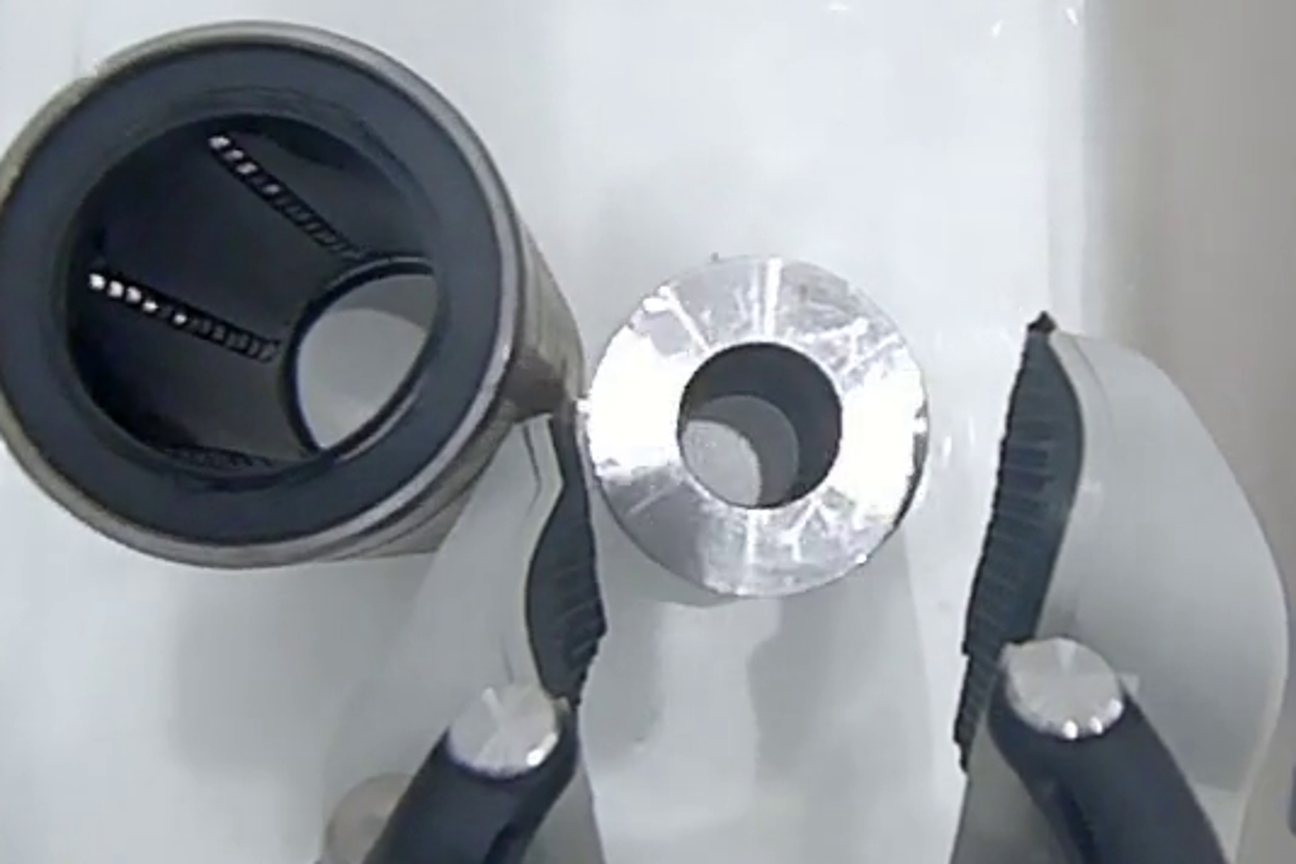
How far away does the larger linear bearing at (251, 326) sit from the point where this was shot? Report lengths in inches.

It's about 6 inches away.

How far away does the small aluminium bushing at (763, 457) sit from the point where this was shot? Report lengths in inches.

It's about 6 inches away.

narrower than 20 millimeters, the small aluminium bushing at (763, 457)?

no

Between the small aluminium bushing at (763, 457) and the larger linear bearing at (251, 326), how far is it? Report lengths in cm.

My estimate is 6 centimeters.

